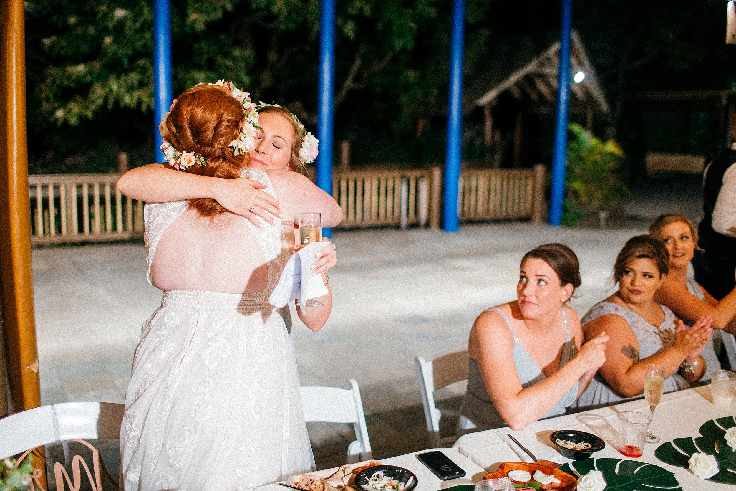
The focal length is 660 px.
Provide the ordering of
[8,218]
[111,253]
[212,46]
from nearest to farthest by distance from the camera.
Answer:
1. [8,218]
2. [111,253]
3. [212,46]

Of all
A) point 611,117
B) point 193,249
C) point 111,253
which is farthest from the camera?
point 611,117

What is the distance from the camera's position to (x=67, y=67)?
389 inches

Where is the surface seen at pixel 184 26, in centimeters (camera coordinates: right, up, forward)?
(-300, 358, 1077)

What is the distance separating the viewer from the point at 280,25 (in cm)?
1151

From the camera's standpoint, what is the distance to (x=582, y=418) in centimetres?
232

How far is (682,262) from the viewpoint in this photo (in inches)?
140

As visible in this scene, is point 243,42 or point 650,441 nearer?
point 650,441

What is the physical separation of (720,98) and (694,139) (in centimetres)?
344

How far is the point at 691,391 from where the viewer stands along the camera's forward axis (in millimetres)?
2666

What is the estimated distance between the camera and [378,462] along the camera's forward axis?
1.95 meters

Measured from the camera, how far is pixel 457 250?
9375 mm

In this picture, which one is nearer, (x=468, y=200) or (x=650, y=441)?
(x=650, y=441)

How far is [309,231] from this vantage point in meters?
1.80

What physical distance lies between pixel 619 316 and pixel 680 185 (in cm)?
1980

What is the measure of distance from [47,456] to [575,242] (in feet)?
26.9

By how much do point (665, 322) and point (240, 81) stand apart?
31.1 ft

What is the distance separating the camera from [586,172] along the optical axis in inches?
445

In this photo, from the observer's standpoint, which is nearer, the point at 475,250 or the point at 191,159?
the point at 191,159

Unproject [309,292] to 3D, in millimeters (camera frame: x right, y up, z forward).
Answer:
(-157, -125, 1757)

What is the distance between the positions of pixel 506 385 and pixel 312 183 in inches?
40.0

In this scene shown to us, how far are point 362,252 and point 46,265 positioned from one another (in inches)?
157

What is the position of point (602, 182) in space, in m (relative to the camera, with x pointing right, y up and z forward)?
(4.02, 1.08, 11.29)
